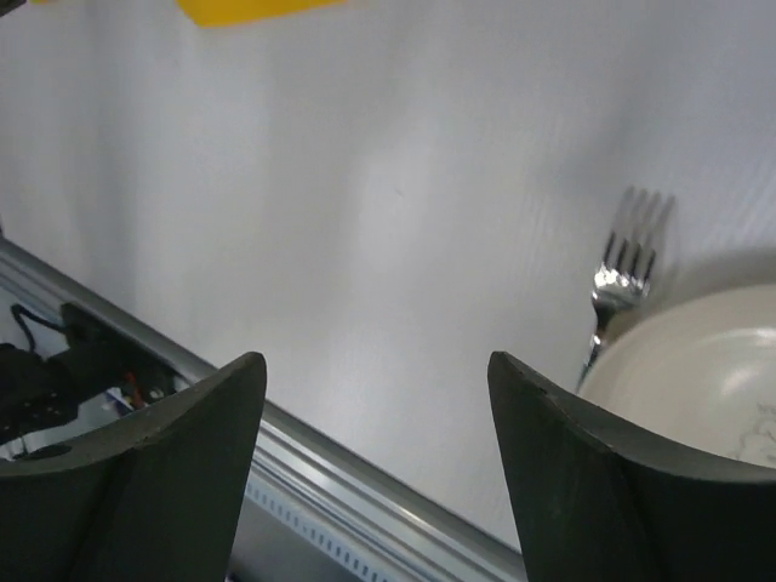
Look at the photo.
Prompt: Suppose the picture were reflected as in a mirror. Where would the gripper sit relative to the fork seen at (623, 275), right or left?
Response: right

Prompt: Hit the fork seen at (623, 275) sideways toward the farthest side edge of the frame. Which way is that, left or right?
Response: left

